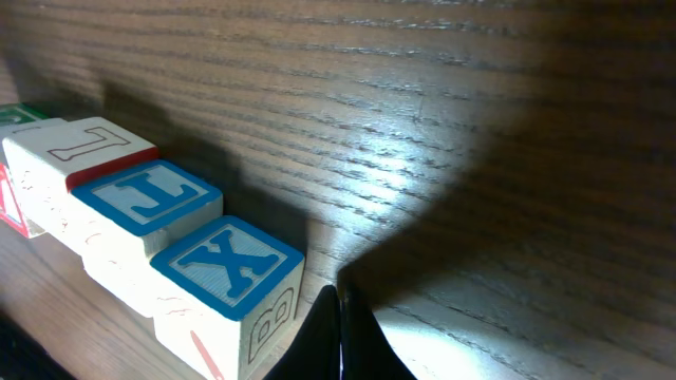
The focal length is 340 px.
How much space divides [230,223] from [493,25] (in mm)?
83

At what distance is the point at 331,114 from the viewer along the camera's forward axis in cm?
7.8

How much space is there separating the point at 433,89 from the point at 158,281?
0.079m

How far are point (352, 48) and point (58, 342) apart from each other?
1.144ft

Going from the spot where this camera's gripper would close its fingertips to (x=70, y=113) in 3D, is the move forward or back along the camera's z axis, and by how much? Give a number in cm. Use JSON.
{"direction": "forward", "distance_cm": 3.9}

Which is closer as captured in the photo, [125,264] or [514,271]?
[514,271]

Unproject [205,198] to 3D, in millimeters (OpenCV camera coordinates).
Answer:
(-38, 3, 100)

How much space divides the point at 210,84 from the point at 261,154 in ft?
0.076

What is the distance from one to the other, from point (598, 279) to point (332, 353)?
5.1 centimetres

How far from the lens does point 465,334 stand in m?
0.082

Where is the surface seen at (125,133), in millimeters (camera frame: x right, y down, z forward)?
(-71, -19, 116)

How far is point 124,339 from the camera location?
20.1cm

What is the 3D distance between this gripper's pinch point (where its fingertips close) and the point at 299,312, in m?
0.018

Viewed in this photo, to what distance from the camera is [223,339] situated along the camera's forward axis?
3.22 inches

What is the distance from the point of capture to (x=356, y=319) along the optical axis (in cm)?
7.4

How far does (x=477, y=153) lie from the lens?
0.066 metres

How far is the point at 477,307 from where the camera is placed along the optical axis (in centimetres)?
7.8

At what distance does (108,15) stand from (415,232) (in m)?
0.109

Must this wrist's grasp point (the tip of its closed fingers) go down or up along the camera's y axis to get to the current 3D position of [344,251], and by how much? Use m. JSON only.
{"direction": "up", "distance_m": 0.018}

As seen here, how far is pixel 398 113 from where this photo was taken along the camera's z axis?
0.232 ft

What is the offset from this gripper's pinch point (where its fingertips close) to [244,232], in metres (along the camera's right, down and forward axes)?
(-0.026, -0.022, 0.005)

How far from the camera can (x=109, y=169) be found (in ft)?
0.331

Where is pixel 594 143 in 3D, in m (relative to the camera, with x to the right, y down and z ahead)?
(0.043, -0.008, 0.056)

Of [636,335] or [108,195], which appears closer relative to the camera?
[636,335]
